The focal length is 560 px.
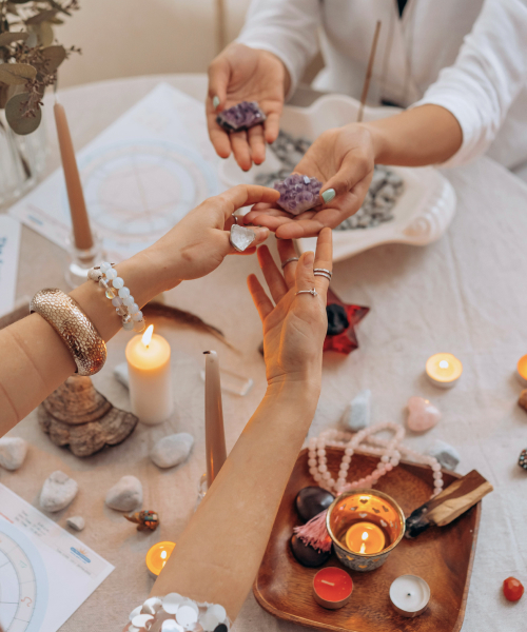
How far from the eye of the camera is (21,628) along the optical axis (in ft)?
2.13

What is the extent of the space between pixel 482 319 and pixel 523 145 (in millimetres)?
692

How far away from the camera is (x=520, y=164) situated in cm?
155

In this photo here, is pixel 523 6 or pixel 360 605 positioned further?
pixel 523 6

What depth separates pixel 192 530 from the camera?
578 millimetres

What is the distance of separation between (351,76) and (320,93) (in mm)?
268

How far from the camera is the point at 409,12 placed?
1.35m

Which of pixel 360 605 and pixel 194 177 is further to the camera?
pixel 194 177

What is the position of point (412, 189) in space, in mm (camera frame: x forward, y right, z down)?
(1180, 312, -266)

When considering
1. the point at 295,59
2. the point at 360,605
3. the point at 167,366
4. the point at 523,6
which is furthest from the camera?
the point at 295,59

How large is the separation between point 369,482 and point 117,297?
0.43 meters

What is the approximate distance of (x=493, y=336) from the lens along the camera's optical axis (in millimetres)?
1025

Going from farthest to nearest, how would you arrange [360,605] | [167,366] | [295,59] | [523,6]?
[295,59] → [523,6] → [167,366] → [360,605]

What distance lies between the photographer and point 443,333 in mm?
1029

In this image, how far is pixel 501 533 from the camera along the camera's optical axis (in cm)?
77

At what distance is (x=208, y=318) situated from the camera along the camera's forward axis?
1046 millimetres

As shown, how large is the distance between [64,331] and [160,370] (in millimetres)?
183

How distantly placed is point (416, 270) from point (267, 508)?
69cm

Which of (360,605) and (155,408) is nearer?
(360,605)

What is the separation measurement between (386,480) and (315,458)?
0.10 metres

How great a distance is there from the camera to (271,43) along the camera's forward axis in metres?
1.35

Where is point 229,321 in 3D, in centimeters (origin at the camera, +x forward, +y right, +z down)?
(104, -6, 1)

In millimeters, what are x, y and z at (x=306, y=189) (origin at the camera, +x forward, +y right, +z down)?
(928, 70, -209)
